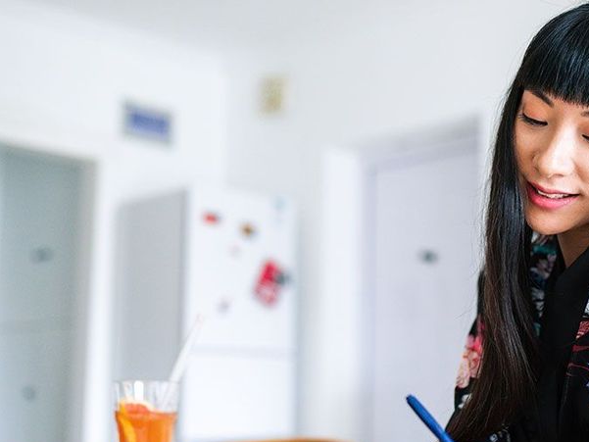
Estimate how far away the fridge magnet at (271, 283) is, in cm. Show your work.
Edge pixels: (280, 264), (258, 302)
True size ≈ 20.9 cm
Size in the image = √((280 − 258)² + (302 − 264)²) = 44 px
Focal length ≈ 900 px
Distance from the camera = focal length × true size / size in the image = 900 × 20.9 / 44 = 427.5 cm
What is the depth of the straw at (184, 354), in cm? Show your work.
Edge pixels: (202, 312), (171, 386)
True size ≈ 11.0 cm
Size in the image = √((202 − 171)² + (386 − 312)²) = 80 px
Distance from the camera = focal length × true size / size in the image = 900 × 11.0 / 80 = 123.8 cm
